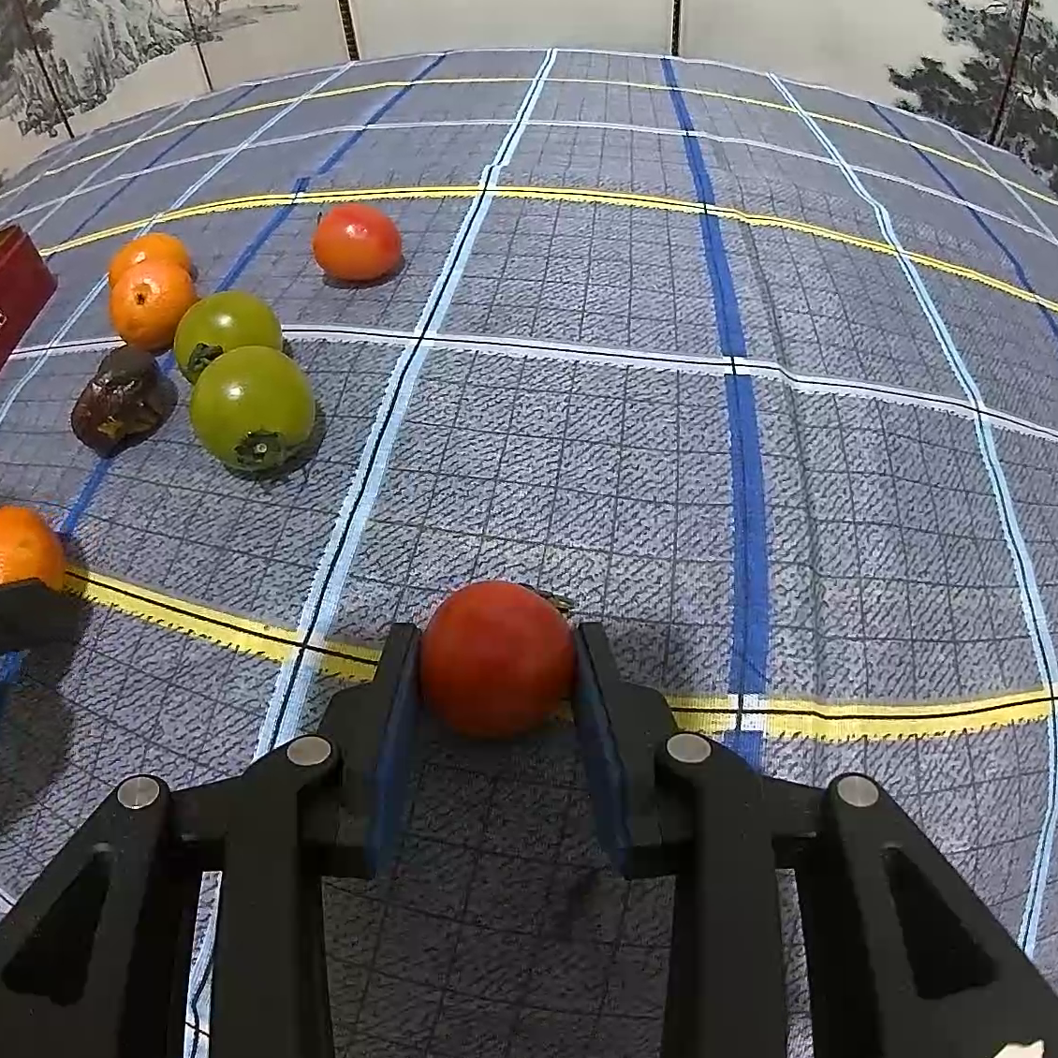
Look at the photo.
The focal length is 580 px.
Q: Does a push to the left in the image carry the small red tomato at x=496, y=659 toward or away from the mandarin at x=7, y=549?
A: toward
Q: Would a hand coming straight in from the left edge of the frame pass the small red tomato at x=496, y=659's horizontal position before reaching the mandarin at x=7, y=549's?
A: no
